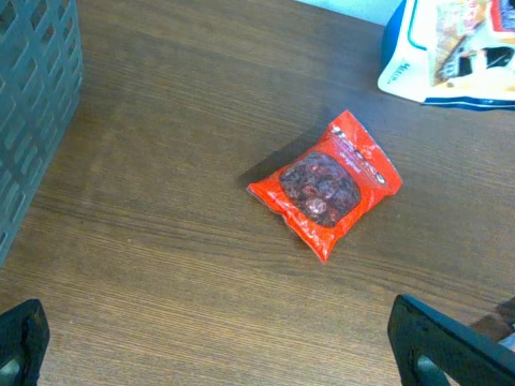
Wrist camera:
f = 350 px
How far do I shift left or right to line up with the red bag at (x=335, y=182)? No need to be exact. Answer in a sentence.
The left-right offset of the red bag at (x=335, y=182) with respect to the end effector is 13 cm right.
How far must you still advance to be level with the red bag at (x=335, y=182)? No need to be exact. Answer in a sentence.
The forward distance from the fingertips along the tool axis to the red bag at (x=335, y=182) is 28 cm.
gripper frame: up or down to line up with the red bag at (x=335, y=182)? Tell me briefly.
The gripper should go down.
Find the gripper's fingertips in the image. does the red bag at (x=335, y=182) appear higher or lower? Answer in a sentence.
In the image, the red bag at (x=335, y=182) appears higher than the gripper's fingertips.
